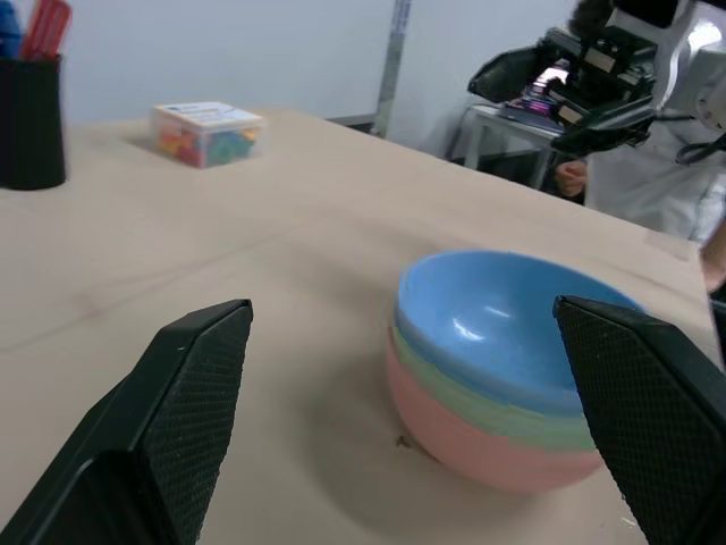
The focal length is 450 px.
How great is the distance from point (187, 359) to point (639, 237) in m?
0.709

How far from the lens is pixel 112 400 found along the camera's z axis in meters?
0.062

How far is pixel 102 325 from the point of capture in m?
0.296

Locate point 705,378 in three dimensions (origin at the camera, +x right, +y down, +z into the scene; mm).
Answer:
(49, 15, 63)

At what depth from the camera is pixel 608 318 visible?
82 millimetres

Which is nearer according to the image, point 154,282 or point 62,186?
point 154,282

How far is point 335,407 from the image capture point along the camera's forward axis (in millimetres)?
264

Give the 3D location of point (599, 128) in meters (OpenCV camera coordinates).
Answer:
(0.134, -0.083, 0.252)

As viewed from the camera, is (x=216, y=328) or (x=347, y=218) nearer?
(x=216, y=328)

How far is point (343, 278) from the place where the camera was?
39.6cm

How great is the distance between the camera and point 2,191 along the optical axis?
1.442 feet

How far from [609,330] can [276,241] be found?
0.381 m

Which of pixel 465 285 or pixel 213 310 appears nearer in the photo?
pixel 213 310

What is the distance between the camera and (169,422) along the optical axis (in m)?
0.063

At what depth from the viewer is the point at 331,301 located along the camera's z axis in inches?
14.27

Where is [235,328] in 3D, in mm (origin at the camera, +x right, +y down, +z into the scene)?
(-26, 11, 91)

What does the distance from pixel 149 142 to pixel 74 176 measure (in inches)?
6.13

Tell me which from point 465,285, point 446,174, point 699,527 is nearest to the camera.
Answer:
point 699,527

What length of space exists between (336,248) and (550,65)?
0.793 ft

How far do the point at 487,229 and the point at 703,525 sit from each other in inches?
20.27

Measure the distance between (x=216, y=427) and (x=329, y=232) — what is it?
1.314 ft

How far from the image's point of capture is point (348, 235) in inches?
18.68

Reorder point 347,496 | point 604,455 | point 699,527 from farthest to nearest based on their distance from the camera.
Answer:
1. point 347,496
2. point 604,455
3. point 699,527
